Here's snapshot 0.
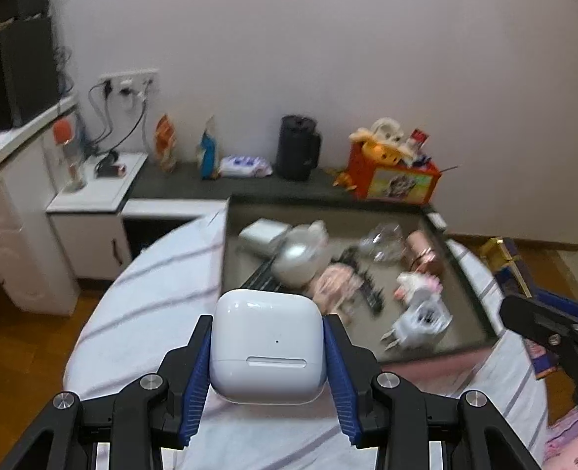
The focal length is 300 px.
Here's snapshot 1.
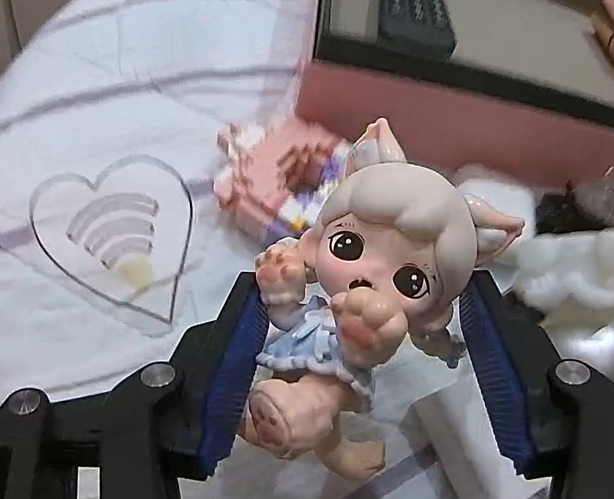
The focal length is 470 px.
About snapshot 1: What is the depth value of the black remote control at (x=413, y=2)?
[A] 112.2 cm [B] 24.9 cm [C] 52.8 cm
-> [B] 24.9 cm
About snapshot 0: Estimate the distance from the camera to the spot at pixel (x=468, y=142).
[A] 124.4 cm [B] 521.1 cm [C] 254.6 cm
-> [A] 124.4 cm
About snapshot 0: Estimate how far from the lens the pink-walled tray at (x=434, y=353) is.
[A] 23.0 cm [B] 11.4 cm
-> [A] 23.0 cm
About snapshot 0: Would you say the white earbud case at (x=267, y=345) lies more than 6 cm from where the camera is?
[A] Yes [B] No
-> [A] Yes
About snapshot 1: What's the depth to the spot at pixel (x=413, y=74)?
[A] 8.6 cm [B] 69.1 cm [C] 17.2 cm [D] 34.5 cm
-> [C] 17.2 cm
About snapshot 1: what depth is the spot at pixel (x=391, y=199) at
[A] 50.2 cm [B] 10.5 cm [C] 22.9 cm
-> [B] 10.5 cm
